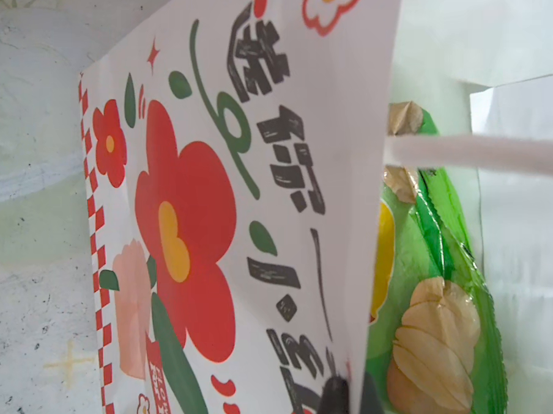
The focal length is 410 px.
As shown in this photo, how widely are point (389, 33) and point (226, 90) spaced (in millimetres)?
59

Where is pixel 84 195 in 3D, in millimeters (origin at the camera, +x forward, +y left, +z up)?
(363, 147, 12)

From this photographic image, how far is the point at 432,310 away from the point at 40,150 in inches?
12.51

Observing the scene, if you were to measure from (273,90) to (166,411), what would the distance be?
15.8 centimetres

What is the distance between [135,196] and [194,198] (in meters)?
0.069

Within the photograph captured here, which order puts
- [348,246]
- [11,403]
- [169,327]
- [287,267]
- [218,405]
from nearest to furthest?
[348,246] < [287,267] < [218,405] < [169,327] < [11,403]

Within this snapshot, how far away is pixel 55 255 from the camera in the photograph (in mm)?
358

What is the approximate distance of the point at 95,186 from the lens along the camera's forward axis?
27.5 cm

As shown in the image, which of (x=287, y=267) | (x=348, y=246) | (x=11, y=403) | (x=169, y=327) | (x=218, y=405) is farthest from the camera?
(x=11, y=403)

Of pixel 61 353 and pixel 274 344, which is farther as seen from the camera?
pixel 61 353

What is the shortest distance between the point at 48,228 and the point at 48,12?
0.168m

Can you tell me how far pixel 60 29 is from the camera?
37.2 cm

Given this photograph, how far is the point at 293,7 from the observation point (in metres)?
0.090

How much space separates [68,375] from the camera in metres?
0.353

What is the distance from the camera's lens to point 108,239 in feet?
0.851

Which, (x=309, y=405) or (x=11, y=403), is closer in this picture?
(x=309, y=405)

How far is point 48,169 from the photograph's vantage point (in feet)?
1.188

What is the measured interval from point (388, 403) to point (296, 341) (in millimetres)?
175

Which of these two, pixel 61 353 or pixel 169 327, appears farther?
pixel 61 353

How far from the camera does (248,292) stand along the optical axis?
12.6 centimetres

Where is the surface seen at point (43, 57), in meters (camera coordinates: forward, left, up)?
(0.369, 0.185, 0.117)

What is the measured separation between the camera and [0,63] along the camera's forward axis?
0.365 m

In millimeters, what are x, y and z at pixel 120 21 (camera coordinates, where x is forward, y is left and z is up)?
(377, 131, 153)
